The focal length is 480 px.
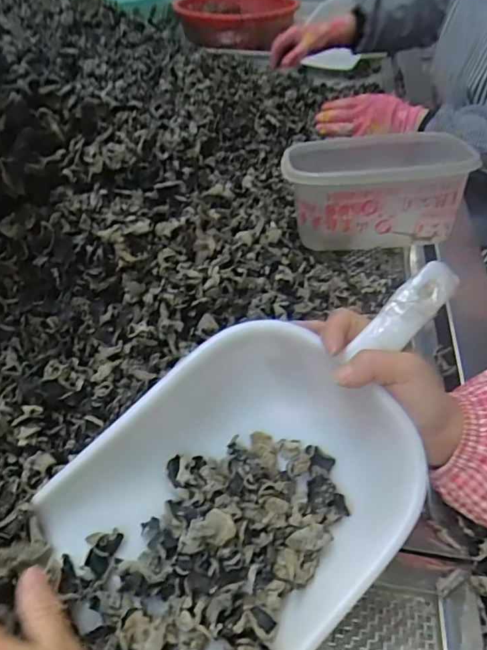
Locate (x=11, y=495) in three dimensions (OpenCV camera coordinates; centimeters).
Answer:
(-15.2, 11.1, 30.6)

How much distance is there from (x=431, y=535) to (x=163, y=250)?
1.021 feet

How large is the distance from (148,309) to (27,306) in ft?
0.320

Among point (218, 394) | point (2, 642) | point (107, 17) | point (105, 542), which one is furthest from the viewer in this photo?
point (107, 17)

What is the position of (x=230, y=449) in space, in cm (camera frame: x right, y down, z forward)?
(-1.0, 9.4, 35.8)

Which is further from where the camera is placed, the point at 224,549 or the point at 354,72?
the point at 354,72

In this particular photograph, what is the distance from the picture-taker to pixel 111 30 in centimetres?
98.6

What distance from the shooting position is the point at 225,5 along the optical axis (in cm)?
138.8

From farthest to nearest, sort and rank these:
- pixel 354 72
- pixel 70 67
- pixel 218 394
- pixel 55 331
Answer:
pixel 354 72 → pixel 70 67 → pixel 55 331 → pixel 218 394

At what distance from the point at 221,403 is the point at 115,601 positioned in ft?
0.474

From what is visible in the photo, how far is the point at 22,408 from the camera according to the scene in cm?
34.3

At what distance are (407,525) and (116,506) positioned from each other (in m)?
0.190

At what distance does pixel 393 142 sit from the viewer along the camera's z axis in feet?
2.052

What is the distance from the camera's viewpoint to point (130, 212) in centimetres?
42.0

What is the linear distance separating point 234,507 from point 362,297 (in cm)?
29.2

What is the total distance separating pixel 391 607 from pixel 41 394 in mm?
288

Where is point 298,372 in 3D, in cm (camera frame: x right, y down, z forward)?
(3.9, 3.4, 34.4)

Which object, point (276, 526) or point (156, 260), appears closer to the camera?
point (276, 526)

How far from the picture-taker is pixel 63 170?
40.9cm

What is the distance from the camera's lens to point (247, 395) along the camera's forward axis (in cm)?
35.4

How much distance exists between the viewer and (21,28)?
33.45 inches

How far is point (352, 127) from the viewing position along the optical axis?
82.0 centimetres

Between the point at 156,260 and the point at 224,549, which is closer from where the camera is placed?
the point at 224,549
